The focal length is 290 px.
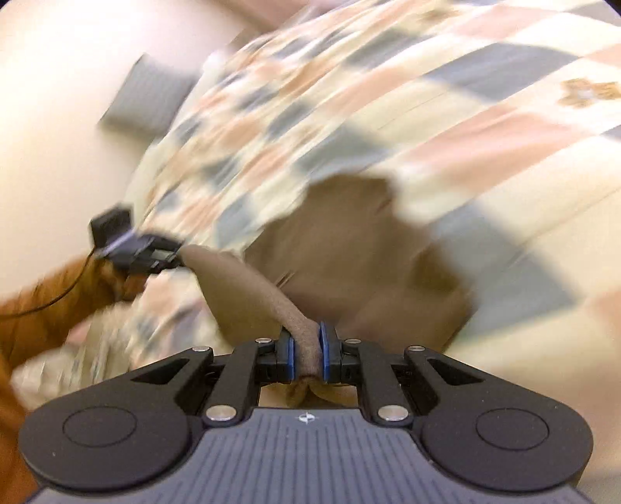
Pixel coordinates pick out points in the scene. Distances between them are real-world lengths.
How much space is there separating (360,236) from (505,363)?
0.193 m

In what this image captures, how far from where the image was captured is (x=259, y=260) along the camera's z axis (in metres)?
0.445

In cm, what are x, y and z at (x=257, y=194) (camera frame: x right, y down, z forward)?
(-10.6, -13.9, 55.8)

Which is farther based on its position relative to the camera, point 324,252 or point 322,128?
point 322,128

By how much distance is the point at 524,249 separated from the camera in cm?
16.9

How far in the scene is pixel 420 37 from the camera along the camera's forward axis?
35.6 centimetres

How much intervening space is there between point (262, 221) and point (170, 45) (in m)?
1.503

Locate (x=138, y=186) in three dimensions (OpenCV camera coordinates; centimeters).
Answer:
(-80.7, -36.7, 114.8)

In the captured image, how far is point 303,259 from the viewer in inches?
14.11

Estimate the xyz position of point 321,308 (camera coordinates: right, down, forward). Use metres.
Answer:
(0.012, 0.047, 0.304)

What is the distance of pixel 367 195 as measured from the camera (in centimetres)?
31.9

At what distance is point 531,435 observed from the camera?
41mm

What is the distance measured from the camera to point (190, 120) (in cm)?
83.3

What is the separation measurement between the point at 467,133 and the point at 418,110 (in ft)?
0.282

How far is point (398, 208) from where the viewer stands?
0.920 ft

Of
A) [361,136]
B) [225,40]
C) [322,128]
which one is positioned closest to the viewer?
[361,136]

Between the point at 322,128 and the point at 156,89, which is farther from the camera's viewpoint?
the point at 156,89

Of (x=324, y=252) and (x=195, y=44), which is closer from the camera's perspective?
(x=324, y=252)

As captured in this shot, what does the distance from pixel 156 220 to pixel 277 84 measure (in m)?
0.570

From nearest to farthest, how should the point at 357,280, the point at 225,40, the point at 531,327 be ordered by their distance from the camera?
the point at 531,327, the point at 357,280, the point at 225,40

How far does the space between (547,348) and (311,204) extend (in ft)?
1.076

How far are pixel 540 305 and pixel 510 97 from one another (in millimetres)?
227

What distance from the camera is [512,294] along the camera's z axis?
0.560ft
